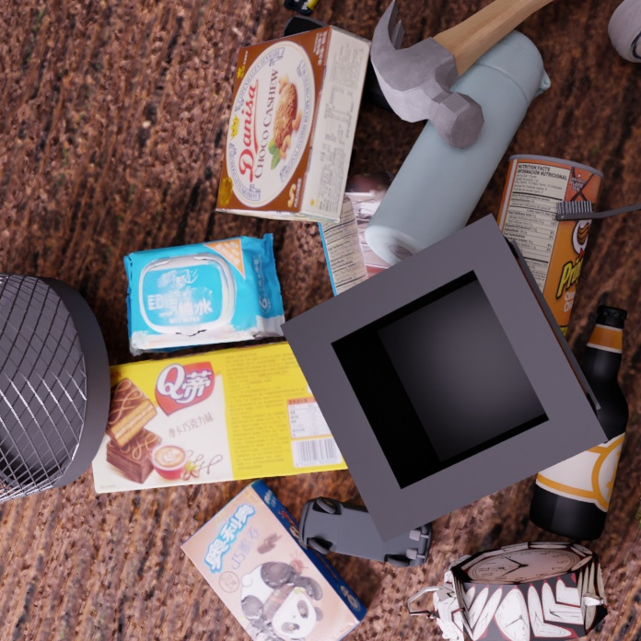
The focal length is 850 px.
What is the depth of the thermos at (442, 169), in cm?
65.9
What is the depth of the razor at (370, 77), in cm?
71.4
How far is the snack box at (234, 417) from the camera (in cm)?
73.1
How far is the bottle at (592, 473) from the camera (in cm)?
67.3
